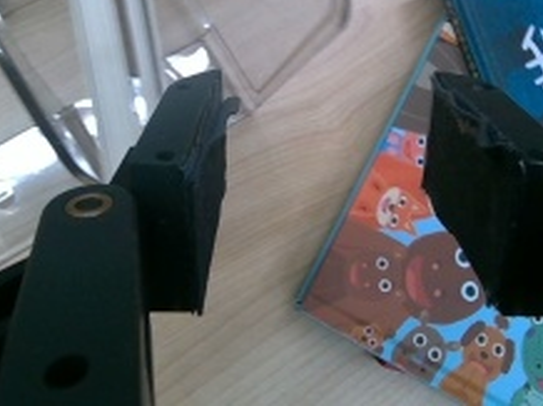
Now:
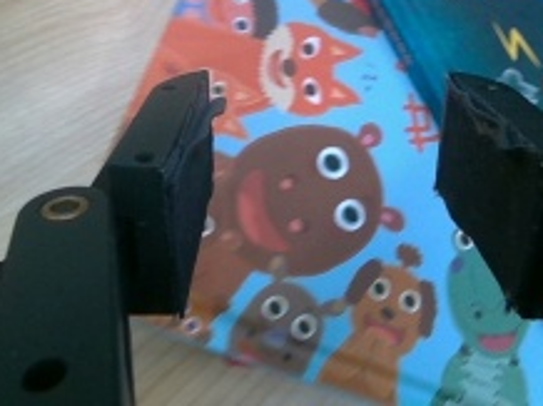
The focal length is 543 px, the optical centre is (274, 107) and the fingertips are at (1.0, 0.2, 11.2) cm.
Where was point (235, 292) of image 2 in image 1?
[399, 327]
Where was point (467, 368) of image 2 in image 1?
[527, 397]
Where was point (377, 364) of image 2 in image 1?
[473, 384]
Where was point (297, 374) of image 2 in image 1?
[428, 382]
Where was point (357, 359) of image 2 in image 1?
[462, 379]
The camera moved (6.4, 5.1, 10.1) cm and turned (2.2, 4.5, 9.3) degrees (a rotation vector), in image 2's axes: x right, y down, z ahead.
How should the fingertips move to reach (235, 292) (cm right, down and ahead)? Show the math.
In image 1: (399, 327)
Lens distortion: small
Without the rotation = (399, 327) rotated by (-2.2, -4.5, -9.3) degrees = (392, 328)
Parallax in x = 392 - 235 = 157 px
Pixels from centre = 392 - 274 = 118 px
Depth = (focal length · move right - pixels from centre · move ahead) / parallax = (543 · 6.4 - 118 · 10.1) / 157 = (3475.2 - 1191.8) / 157 = 2283.4 / 157 = 14.5 cm
Right of the camera = (x - centre x) · depth / focal length = (235 - 274) · 14.5 / 543 = -1.0 cm
Down from the camera = (y - centre y) · depth / focal length = (292 - 107) · 14.5 / 543 = 4.9 cm
From the fingertips = (right, down, depth) - fingertips = (-1.0, 4.9, 14.5) - (1.0, 0.2, 11.2) = (-2.0, 4.7, 3.3) cm
Would the fingertips close on that exact spot? no
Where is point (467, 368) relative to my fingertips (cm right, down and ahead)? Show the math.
In image 1: (527, 397)
Lens distortion: small
Without the rotation = (527, 397) rotated by (-2.2, -4.5, -9.3) degrees = (525, 372)
Parallax in x = 525 - 467 = 58 px
Pixels from centre = 525 - 274 = 251 px
Depth = (focal length · move right - pixels from centre · move ahead) / parallax = (543 · 6.4 - 251 · 10.1) / 58 = (3475.2 - 2535.1) / 58 = 940.1 / 58 = 16.2 cm
Right of the camera = (x - centre x) · depth / focal length = (467 - 274) · 16.2 / 543 = 5.8 cm
Down from the camera = (y - centre y) · depth / focal length = (368 - 107) · 16.2 / 543 = 7.8 cm
From the fingertips = (right, down, depth) - fingertips = (5.8, 7.8, 16.2) - (1.0, 0.2, 11.2) = (4.8, 7.6, 5.0) cm
Would the fingertips close on that exact spot? no
